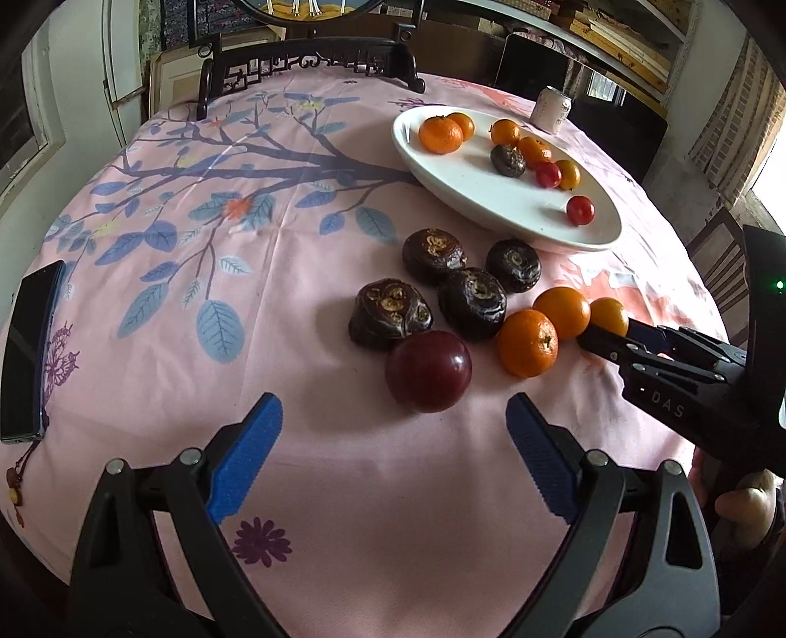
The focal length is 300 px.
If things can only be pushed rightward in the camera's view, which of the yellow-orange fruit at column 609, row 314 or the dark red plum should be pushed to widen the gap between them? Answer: the yellow-orange fruit
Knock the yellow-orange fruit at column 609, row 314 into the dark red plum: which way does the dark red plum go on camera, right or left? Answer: left
